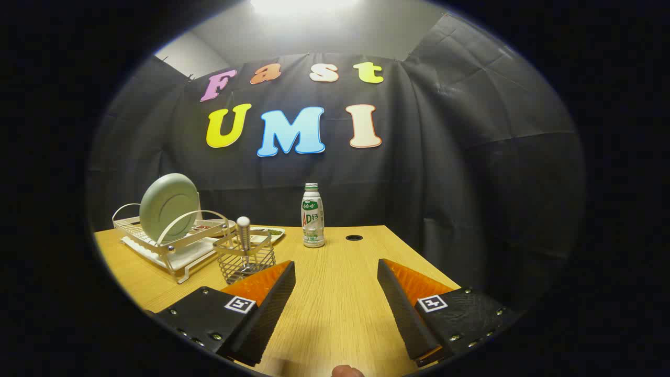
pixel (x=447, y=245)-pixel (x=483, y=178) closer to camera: Pixel (x=483, y=178).
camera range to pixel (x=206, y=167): 0.731 m.
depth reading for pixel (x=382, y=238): 0.520 m.
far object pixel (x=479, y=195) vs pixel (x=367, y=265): Pixel (x=479, y=195).
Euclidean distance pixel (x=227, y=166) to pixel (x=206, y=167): 0.159 m.
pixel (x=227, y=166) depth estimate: 0.749 m.
